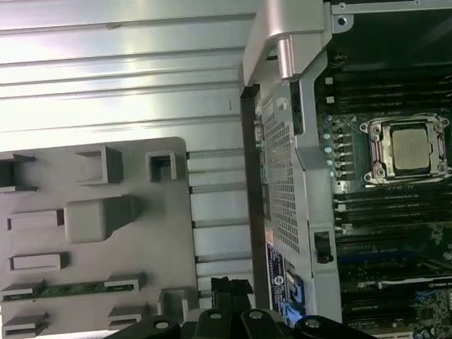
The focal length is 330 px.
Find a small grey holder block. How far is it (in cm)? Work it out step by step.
Location: (1, 168)
Endpoints: (9, 153), (9, 192)
Span in pixels = 192 - 153 = 39 px
Actual span ≈ 3.9 cm
Depth = focal length × actual span / span in pixels = 330 × 3.9 / 39 = 33.0 cm
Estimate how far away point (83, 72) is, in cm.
37.4
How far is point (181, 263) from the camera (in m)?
0.362
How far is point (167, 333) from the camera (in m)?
0.106
